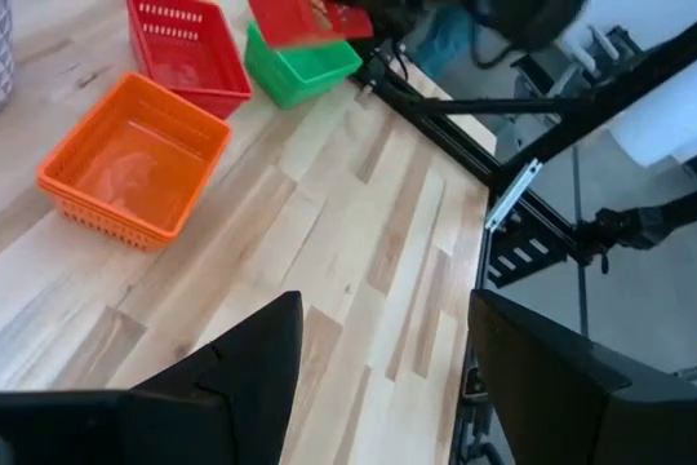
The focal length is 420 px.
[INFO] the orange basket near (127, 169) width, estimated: 5.2 inches
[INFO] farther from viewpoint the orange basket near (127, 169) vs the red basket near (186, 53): the red basket
